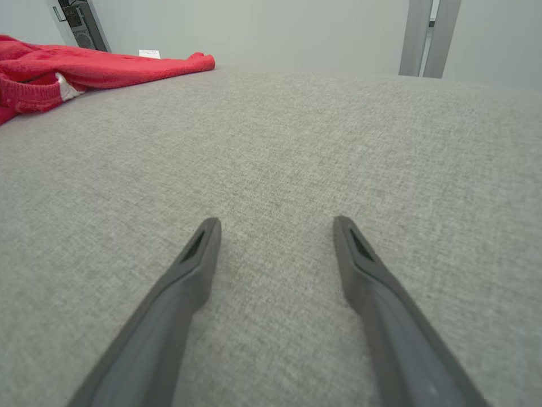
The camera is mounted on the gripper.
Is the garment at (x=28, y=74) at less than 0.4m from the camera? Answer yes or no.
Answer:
Yes
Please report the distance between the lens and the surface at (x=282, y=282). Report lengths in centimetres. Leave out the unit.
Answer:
9.4
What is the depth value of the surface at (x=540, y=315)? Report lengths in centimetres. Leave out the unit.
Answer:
7.7
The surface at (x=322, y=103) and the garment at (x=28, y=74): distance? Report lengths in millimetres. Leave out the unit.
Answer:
298
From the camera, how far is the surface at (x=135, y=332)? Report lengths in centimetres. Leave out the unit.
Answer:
6.0
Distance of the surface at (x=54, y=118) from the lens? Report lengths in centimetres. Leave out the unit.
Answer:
24.6
